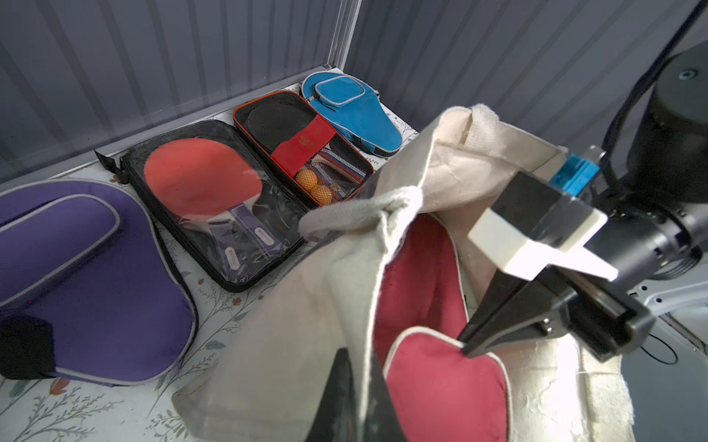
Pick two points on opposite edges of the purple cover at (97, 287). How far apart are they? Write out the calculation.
Real size ≈ 23.9 cm
Edge pixels: (97, 182), (97, 382)
Size in pixels = 382 − 182 = 200 px
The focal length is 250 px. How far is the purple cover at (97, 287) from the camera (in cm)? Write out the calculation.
Depth = focal length × real size / size in pixels = 250 × 23.9 / 200 = 29.9 cm
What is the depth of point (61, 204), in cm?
31.0
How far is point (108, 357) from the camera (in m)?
0.266
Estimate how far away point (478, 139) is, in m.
0.190
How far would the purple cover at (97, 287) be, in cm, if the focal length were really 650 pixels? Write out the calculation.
Depth = focal length × real size / size in pixels = 650 × 23.9 / 200 = 77.7 cm
